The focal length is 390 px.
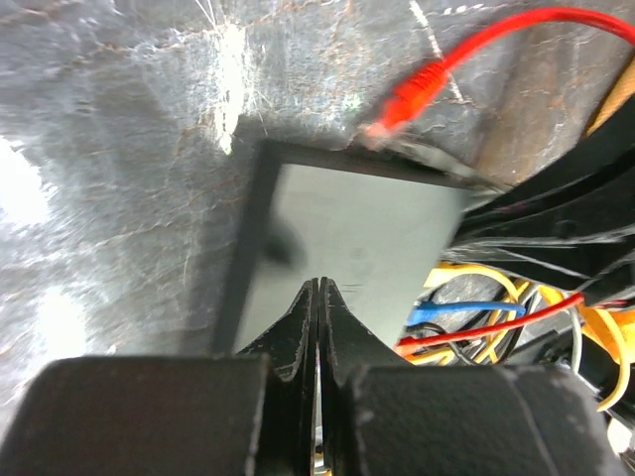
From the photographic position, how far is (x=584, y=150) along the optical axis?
158 millimetres

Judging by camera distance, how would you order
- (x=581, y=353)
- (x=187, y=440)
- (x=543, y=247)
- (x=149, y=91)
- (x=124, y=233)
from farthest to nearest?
(x=581, y=353) → (x=543, y=247) → (x=124, y=233) → (x=149, y=91) → (x=187, y=440)

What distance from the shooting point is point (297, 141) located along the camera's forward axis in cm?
15.5

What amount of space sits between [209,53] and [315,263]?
0.082 m

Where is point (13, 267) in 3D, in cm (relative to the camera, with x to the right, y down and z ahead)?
(-10.2, 0.9, 12.7)

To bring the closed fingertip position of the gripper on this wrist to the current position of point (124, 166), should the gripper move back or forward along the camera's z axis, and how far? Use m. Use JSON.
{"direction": "back", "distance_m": 0.023}

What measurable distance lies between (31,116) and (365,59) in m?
0.112

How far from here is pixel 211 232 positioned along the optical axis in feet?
0.520

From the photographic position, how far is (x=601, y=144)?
5.89 inches

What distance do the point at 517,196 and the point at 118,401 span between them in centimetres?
19.0

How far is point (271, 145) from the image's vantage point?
147 mm

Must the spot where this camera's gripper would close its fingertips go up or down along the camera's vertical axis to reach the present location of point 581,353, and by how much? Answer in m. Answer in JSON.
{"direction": "down", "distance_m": 0.146}

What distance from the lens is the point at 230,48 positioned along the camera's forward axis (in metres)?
0.123

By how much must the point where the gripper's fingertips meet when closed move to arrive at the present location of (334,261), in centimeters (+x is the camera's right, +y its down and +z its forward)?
(0.6, -1.0, 1.0)

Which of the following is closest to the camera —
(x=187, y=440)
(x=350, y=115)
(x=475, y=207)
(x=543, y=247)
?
(x=187, y=440)

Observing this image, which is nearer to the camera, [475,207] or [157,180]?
[157,180]

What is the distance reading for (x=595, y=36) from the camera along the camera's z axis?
0.212 m

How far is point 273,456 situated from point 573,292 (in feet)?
0.691

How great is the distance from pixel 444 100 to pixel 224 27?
0.108 m

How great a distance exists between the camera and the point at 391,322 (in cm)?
20.5

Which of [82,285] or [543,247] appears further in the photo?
[543,247]

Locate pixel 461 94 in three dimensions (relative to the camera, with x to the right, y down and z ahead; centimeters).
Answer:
(6.7, -6.9, 18.6)

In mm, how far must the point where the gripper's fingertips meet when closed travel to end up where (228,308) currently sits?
47

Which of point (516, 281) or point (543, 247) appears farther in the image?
point (516, 281)

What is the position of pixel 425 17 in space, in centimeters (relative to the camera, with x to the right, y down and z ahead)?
(4.0, -8.8, 15.2)

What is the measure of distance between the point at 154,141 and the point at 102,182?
0.071 feet

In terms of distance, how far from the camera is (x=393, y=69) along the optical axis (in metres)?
0.158
